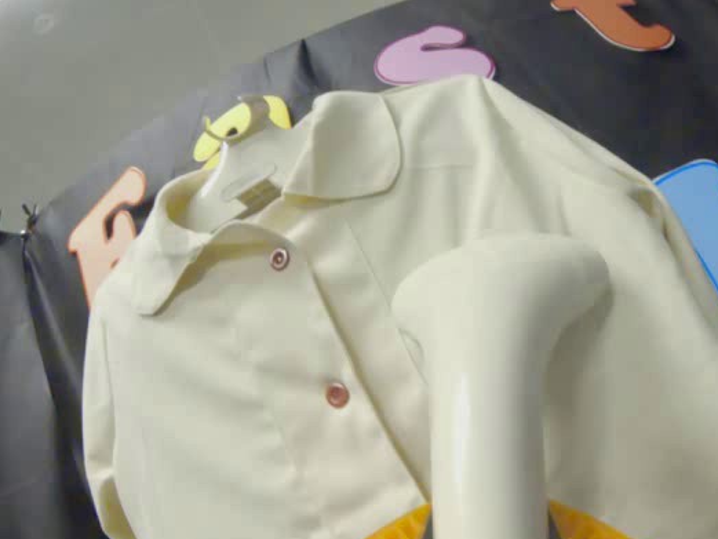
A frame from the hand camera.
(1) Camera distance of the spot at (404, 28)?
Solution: Close to 31.0 in.
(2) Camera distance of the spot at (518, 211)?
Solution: Close to 9.6 in.
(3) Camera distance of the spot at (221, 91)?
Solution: Close to 34.7 in.
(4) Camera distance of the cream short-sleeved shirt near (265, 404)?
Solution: Close to 9.5 in.
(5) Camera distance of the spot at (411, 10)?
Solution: Close to 31.9 in.
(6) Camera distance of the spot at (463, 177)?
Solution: Close to 10.6 in.
